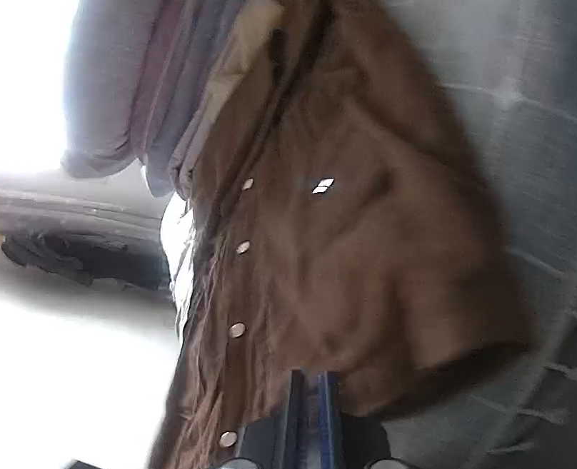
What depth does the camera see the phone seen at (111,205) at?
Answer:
I can't tell, because I don't see any phone.
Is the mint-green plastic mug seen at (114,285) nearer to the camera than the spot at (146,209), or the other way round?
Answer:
I don't see the mint-green plastic mug anywhere in the frame.
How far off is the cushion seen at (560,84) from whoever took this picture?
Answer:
Approximately 7.7 in.
